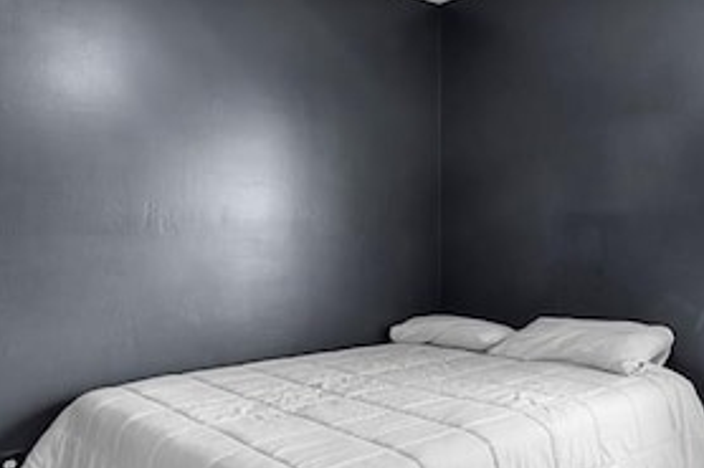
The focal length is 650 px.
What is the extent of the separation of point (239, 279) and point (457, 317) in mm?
1210

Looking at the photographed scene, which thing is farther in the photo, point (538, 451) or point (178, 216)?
point (178, 216)

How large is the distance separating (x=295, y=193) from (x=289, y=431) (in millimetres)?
1629

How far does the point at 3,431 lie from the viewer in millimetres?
2361

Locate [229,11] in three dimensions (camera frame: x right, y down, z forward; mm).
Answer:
(-562, -1023, 3017)

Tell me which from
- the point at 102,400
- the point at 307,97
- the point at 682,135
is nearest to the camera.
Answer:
the point at 102,400

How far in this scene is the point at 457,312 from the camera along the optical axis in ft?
12.4

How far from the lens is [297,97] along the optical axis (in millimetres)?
3263

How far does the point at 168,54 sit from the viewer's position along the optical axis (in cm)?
281

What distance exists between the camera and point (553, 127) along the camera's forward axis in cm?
331

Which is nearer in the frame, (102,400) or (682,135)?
(102,400)

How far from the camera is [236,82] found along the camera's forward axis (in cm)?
304

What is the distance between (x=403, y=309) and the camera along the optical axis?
12.1 feet

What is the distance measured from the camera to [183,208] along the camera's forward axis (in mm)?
2837

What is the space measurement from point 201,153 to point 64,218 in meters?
0.65

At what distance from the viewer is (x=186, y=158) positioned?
9.34 ft

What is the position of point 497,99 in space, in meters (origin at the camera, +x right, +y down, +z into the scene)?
(0.81, -0.74, 3.58)

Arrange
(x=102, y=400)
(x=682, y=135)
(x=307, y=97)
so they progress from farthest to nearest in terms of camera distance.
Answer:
(x=307, y=97)
(x=682, y=135)
(x=102, y=400)

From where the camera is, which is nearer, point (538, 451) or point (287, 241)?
point (538, 451)

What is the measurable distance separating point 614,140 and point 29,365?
2.68 m

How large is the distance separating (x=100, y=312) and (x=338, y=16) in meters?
1.93

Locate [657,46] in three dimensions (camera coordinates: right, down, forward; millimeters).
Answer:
(1371, -836, 2890)

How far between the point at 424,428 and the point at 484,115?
228 cm
